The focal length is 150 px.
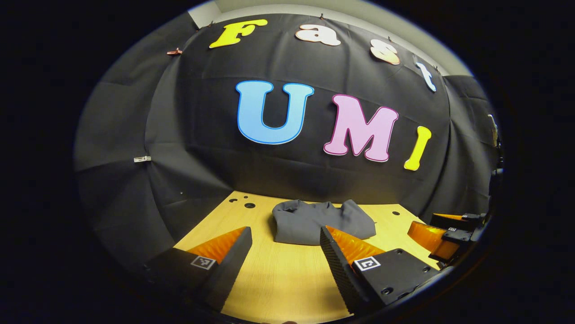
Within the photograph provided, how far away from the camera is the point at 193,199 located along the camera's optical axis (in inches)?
26.50

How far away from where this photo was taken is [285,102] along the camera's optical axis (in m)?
0.535

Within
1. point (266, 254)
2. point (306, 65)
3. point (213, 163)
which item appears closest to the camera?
point (266, 254)

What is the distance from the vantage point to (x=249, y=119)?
576 mm

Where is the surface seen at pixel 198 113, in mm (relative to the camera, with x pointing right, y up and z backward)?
(-435, 295, -564)

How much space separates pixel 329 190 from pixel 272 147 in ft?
1.241

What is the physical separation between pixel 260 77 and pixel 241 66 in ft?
0.382

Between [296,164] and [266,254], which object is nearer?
[266,254]

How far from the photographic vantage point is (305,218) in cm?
49.8

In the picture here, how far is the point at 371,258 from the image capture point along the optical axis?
0.228 ft

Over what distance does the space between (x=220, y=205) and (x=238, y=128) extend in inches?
16.35

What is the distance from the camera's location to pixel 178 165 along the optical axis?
0.607 meters

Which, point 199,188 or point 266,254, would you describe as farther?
point 199,188

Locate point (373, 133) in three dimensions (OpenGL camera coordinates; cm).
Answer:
(38.5, 16.7, -54.7)

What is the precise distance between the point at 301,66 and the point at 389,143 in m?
0.557

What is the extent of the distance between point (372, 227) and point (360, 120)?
52.6cm

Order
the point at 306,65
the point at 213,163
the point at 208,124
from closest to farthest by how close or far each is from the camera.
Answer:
1. the point at 306,65
2. the point at 208,124
3. the point at 213,163

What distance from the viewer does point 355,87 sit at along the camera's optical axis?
473 millimetres

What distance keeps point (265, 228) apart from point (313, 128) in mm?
493

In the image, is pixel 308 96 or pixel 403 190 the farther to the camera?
pixel 403 190

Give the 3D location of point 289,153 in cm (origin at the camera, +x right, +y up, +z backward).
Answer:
(0.8, 6.6, -63.9)

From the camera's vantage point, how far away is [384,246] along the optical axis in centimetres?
36.4

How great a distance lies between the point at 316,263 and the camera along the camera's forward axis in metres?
0.335
